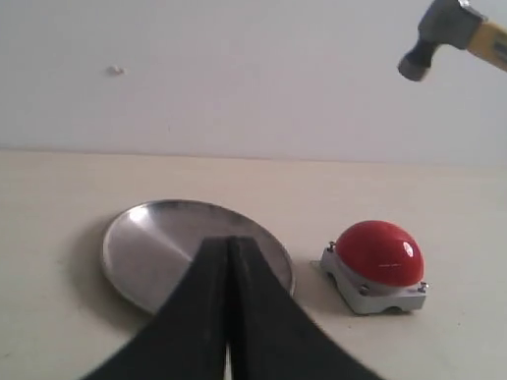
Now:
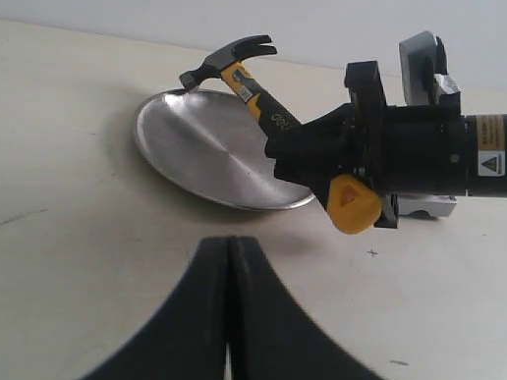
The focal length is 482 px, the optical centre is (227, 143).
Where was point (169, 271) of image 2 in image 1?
out of view
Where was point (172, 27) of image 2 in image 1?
[137, 138]
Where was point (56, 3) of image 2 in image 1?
[22, 127]
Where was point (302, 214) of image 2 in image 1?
hidden
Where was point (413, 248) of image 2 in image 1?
[387, 350]
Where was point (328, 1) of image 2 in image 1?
[284, 100]
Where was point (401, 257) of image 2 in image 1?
[376, 362]
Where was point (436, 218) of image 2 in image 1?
[409, 312]
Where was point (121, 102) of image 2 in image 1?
[87, 223]
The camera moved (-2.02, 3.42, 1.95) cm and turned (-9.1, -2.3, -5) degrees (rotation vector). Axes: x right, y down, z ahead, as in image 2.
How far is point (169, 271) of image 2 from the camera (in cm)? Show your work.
In image 1: out of view, so can't triangulate
Estimated depth ≈ 35.3 cm
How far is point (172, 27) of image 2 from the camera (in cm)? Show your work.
In image 1: (137, 138)
Lens distortion: small
Without the rotation = (137, 138) rotated by (9.1, 2.3, 5) degrees = (160, 54)
Shift in y = 54 - 27 = 27 px
Pixels from centre = 54 - 143 = -89 px
Depth = (focal length × move down - pixels from centre × move ahead) / shift = (482 × 3.42 - (-89) × 1.95) / 27 = (1648.44 - (-173.55)) / 27 = 1821.99 / 27 = 67.5 cm
